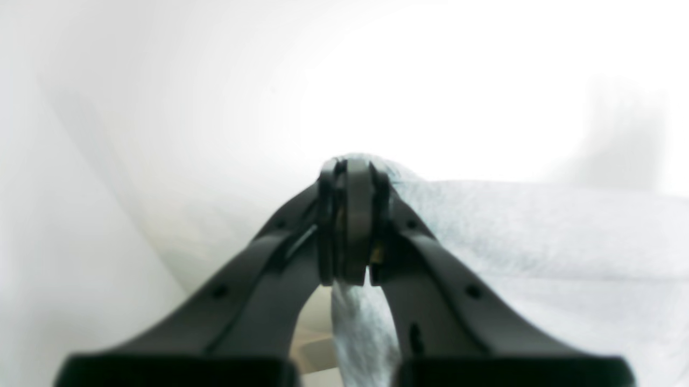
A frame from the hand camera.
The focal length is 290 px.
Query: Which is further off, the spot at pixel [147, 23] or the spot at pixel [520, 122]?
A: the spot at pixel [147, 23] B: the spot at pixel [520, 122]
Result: B
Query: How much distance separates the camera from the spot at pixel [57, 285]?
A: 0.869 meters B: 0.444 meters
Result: B
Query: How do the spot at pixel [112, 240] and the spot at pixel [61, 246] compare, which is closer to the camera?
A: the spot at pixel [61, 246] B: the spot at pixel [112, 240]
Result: A
